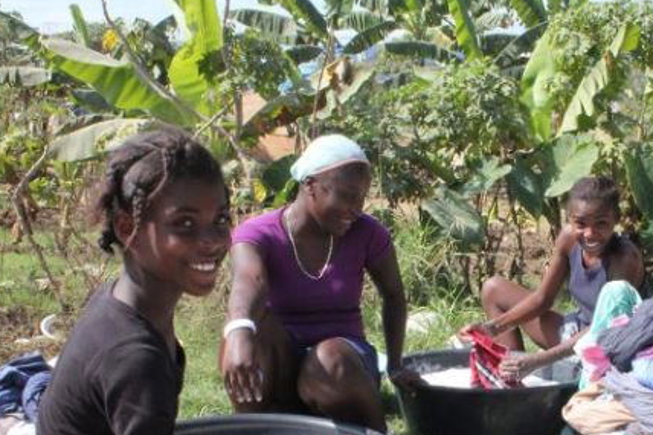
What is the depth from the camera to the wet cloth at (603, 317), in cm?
326.8
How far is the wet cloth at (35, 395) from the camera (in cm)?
260.2
